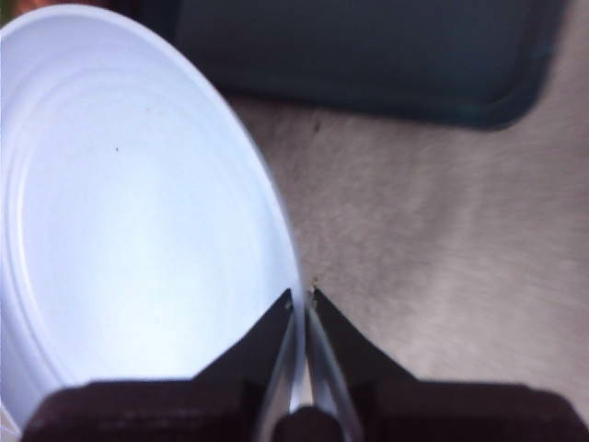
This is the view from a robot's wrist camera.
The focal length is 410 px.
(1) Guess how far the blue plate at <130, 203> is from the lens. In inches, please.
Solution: 7 inches
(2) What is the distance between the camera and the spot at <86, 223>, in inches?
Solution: 7 inches
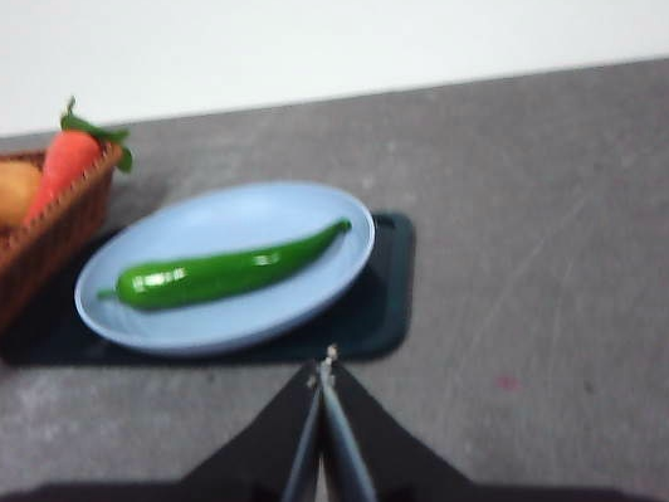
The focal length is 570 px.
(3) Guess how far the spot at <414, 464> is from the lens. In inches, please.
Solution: 3 inches
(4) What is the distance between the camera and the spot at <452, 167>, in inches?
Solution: 20 inches
